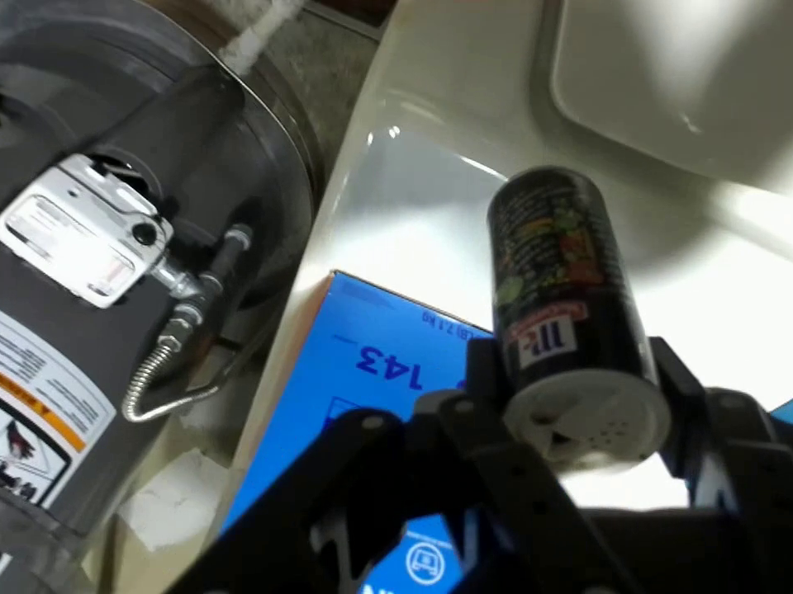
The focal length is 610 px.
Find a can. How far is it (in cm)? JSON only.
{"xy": [587, 411], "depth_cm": 13.7}
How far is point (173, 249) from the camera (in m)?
0.722
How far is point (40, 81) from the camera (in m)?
0.734
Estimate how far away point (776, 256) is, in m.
0.341
